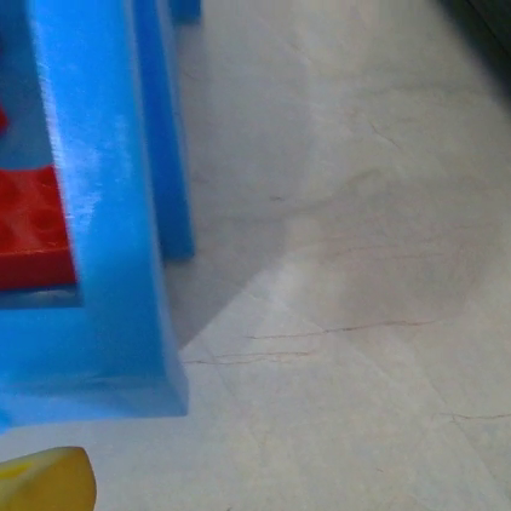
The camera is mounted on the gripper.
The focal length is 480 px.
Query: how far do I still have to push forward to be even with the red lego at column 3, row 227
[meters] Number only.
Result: 0.037
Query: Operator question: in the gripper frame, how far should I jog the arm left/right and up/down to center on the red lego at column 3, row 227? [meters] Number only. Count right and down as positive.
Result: -0.075, -0.038
